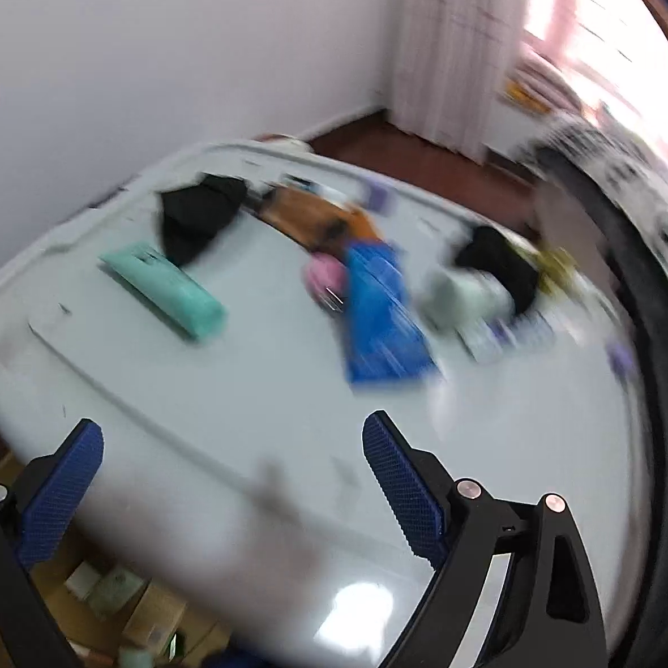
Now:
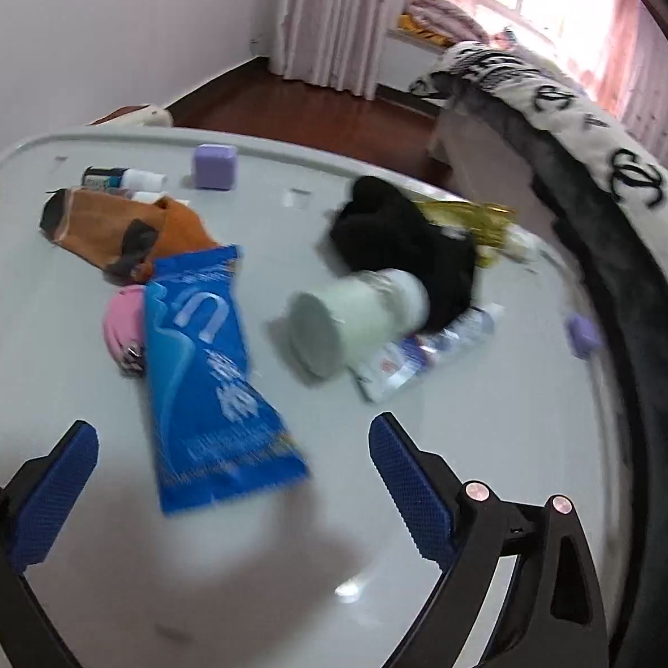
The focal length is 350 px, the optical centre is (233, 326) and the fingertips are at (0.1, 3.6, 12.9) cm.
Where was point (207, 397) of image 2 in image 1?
[386, 317]
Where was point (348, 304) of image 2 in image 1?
[465, 286]
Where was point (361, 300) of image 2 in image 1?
[473, 286]
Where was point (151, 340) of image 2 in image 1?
[353, 282]
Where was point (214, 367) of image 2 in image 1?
[391, 303]
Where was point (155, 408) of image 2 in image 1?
[354, 319]
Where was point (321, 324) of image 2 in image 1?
[449, 293]
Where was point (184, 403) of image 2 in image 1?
[373, 318]
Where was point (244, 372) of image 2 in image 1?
[405, 310]
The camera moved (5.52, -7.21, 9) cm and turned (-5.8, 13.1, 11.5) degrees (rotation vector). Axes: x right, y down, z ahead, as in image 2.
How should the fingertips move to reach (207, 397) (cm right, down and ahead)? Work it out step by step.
Match in image 1: (386, 317)
Lens distortion: small
With the camera's turn undone = (386, 317) rotated by (5.8, -13.1, -11.5) degrees = (292, 262)
Parallax in y = 262 - 397 = -135 px
Pixels from centre = 262 - 326 = -64 px
Depth = (focal length * move down - pixels from centre * move ahead) / parallax = (350 * (-7.21) - (-64) * 9) / (-135) = (-2523.5 - (-576)) / (-135) = -1947.5 / (-135) = 14.4 cm
Right of the camera = (x - centre x) * depth / focal length = (207 - 233) * 14.4 / 350 = -1.1 cm
Down from the camera = (y - centre y) * depth / focal length = (397 - 326) * 14.4 / 350 = 2.9 cm
From the fingertips = (right, down, depth) - fingertips = (-1.1, 2.9, 14.4) - (0.1, 3.6, 12.9) = (-1.2, -0.7, 1.5) cm
Between the fingers? no
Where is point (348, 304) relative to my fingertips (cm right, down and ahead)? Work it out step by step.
Match in image 1: (465, 286)
Lens distortion: too large to triangulate
Depth ~ 15.2 cm
Right of the camera ~ 5.2 cm
Down from the camera ~ -1.0 cm
From the fingertips = (right, down, depth) - fingertips = (5.2, -1.0, 15.2) - (0.1, 3.6, 12.9) = (5.1, -4.6, 2.3) cm
Between the fingers? no
